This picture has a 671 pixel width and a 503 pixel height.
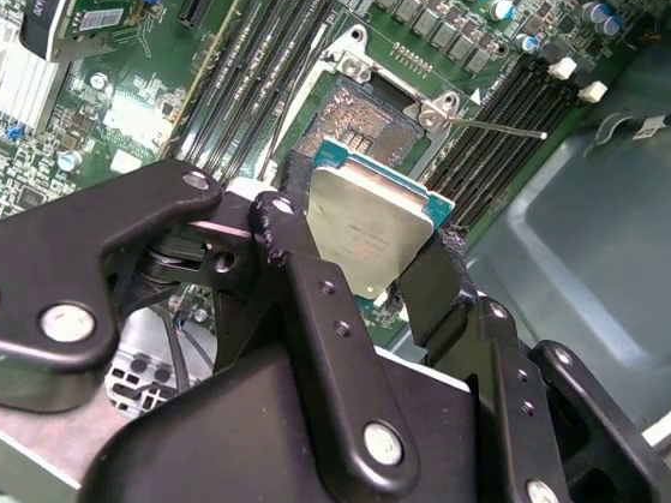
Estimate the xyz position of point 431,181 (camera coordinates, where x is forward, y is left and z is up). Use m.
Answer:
(0.252, -0.051, 0.037)

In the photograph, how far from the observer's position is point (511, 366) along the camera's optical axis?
0.315ft

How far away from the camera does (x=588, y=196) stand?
0.717 ft

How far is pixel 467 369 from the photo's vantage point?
10.3 centimetres

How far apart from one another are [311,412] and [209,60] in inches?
7.73

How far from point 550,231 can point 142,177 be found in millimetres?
199

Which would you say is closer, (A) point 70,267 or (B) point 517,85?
(A) point 70,267

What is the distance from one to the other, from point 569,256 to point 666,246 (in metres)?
0.04

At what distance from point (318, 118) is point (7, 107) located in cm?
14.7

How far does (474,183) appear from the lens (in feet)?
0.82

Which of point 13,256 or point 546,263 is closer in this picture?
point 13,256

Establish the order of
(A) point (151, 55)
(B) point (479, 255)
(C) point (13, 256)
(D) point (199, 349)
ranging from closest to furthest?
(C) point (13, 256) → (A) point (151, 55) → (B) point (479, 255) → (D) point (199, 349)

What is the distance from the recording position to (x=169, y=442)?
0.177 feet

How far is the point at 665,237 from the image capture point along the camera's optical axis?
0.17 metres

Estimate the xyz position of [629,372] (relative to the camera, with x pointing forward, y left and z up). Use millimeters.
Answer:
(157, -97, -40)

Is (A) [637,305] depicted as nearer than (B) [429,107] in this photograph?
Yes

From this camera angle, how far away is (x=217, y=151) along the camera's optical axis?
0.787 feet

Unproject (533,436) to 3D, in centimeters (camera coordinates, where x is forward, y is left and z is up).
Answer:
(7.9, -3.3, -3.1)

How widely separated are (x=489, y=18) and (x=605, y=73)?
67mm

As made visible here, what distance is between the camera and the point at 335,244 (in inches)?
5.90

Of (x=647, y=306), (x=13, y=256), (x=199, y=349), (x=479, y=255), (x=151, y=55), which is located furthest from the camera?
(x=199, y=349)

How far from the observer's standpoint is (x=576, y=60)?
222 millimetres

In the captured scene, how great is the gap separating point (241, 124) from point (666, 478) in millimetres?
209
